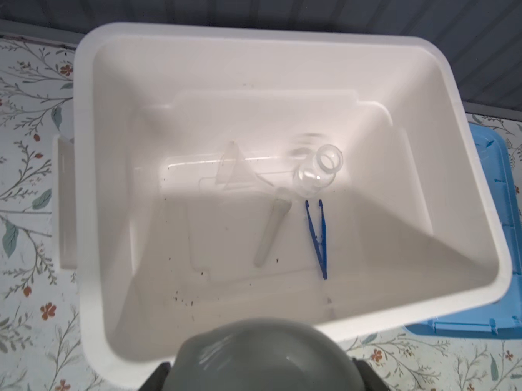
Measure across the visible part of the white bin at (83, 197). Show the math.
Real size ≈ 32.7 cm
Edges: (76, 216), (468, 127)
Size in the image = sqrt((468 - 76)^2 + (216 - 127)^2) = 402 px
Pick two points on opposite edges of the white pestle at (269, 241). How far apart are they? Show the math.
Real size ≈ 9.3 cm
Edges: (262, 265), (283, 198)
Size in the image = sqrt((283 - 262)^2 + (265 - 198)^2) = 70 px
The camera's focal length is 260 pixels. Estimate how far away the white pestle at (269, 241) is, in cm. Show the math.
Depth = focal length * real size / size in the image = 260 * 9.3 / 70 = 34.5 cm
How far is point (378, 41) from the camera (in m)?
0.240
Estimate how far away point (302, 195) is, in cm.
37.7
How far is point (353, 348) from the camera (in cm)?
35.4
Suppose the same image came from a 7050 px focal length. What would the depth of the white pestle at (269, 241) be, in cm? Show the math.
Depth = focal length * real size / size in the image = 7050 * 9.3 / 70 = 936.6 cm
